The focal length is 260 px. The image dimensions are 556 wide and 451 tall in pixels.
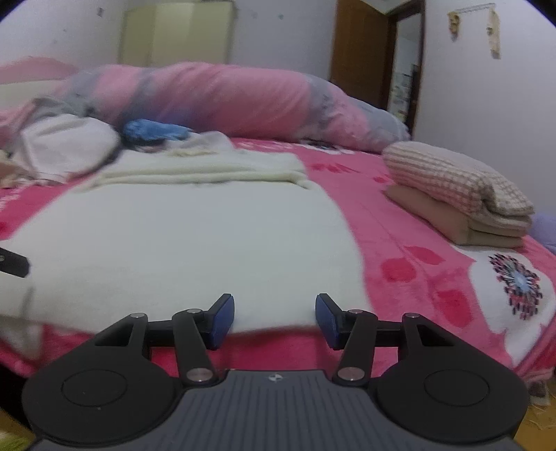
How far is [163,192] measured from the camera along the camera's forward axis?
0.370 meters

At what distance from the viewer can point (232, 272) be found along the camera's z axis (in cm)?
18.9

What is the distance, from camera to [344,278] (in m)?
0.201

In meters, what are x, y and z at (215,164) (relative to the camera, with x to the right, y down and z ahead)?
(-0.110, -0.134, 0.449)

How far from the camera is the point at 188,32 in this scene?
164.9 centimetres

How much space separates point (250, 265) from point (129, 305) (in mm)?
98

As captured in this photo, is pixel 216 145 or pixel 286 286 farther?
pixel 216 145

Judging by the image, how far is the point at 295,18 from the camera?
1953mm

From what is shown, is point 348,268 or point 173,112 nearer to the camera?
point 348,268

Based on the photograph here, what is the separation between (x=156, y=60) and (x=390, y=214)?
2.367 metres

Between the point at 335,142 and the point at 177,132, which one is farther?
the point at 335,142

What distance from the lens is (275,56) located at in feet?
7.082

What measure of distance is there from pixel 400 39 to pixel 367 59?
30.39 inches

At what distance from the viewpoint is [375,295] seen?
7.76 inches

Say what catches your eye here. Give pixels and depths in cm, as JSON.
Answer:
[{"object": "pink flowered blanket", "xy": [434, 263], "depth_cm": 25.5}, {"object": "cream knitted sweater", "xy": [194, 243], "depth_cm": 24.0}]

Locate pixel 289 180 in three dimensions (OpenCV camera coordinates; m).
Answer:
(0.025, -0.106, 0.465)

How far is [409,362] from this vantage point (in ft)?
0.190

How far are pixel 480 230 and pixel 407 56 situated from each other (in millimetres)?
3301
